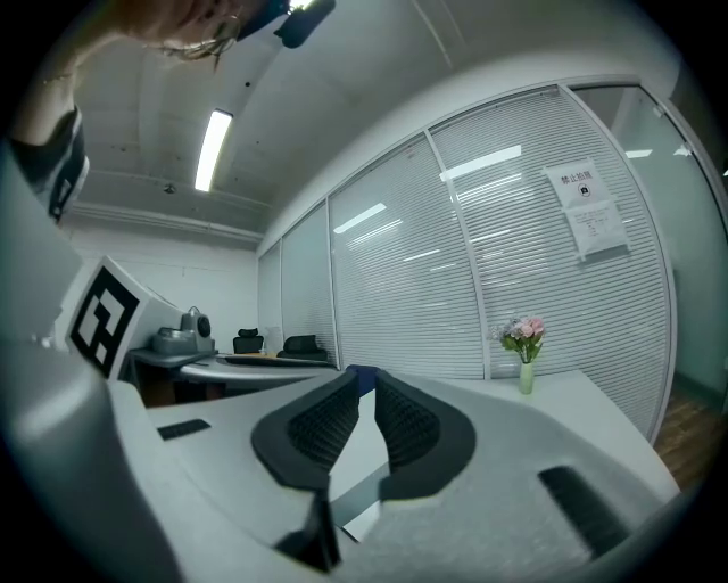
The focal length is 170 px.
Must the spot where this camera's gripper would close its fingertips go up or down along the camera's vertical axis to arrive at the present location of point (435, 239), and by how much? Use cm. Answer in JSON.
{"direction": "up", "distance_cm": 32.7}

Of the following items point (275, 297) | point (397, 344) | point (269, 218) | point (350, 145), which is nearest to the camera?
point (397, 344)

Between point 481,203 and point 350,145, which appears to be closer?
point 481,203

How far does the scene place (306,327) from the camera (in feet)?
5.74

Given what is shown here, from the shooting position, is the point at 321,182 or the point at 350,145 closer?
the point at 350,145

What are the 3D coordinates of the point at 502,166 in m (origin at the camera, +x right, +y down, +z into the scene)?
(0.747, -0.667, 0.692)

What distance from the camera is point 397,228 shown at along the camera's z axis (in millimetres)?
1123

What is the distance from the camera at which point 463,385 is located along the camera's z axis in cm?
70.9

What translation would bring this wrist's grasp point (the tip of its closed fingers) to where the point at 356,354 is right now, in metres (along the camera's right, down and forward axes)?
(-0.083, 0.480, 1.174)

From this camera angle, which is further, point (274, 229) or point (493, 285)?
point (274, 229)

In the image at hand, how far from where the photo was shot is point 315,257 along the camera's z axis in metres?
1.72

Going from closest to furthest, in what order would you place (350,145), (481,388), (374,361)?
(481,388), (374,361), (350,145)

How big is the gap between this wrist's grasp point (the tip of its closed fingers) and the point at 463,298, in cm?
88.8

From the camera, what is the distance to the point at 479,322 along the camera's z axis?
774 mm

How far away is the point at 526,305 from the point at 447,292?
40.4cm

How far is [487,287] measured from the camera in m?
0.76

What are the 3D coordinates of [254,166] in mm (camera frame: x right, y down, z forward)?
(-1940, -2035, 2250)

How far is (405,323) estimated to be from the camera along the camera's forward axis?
3.415 ft

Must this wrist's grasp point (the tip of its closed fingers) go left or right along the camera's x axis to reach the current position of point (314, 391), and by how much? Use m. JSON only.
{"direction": "left", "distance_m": 0.021}

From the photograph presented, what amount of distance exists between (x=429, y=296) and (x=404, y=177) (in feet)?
2.85

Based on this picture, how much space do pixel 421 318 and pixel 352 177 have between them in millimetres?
1366

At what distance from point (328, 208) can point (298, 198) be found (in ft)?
2.85

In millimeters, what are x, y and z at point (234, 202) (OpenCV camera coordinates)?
(-2745, -1735, 2799)

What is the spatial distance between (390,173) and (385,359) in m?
1.38

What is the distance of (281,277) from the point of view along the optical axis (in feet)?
7.38

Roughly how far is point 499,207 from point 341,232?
1.20m

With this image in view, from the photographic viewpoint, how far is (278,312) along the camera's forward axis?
2267 millimetres
